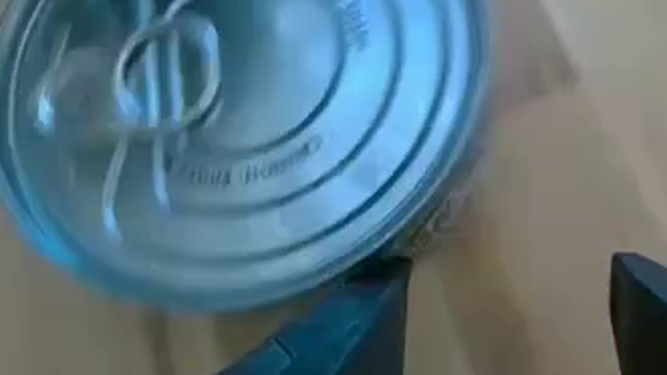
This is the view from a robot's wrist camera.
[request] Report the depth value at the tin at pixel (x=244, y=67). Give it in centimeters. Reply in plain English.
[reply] The camera is separated from the tin at pixel (x=244, y=67) by 11.6 cm.
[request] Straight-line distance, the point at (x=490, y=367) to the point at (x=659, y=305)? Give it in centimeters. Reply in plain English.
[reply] The real-world distance between the point at (x=490, y=367) and the point at (x=659, y=305) is approximately 4.6 cm.
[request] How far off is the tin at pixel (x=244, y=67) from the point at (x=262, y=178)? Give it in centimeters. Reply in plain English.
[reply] The point at (x=262, y=178) and the tin at pixel (x=244, y=67) are 2.0 cm apart.
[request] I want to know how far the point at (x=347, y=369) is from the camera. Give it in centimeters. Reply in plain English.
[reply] The point at (x=347, y=369) is at a depth of 7.0 cm.
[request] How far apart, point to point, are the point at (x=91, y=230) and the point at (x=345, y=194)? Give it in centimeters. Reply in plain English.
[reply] The distance from the point at (x=91, y=230) to the point at (x=345, y=194) is 4.1 cm.
